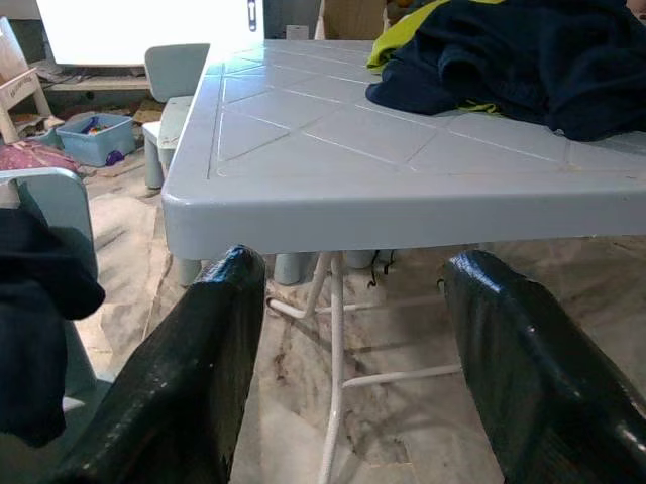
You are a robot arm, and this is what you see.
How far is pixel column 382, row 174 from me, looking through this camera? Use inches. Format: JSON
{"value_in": 12.0}

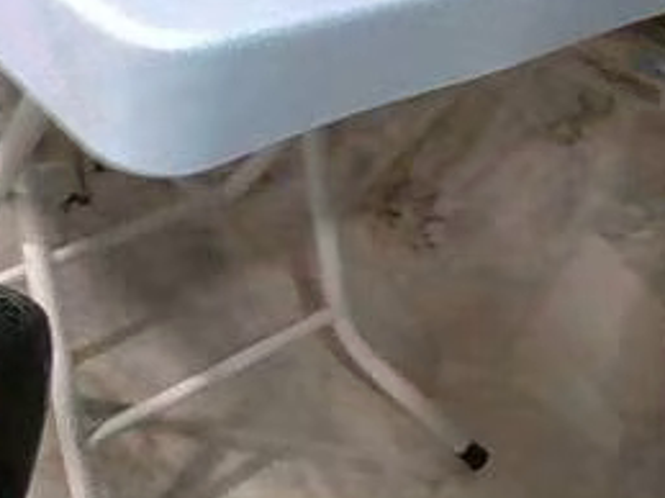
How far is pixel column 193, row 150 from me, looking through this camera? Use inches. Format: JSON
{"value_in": 12.7}

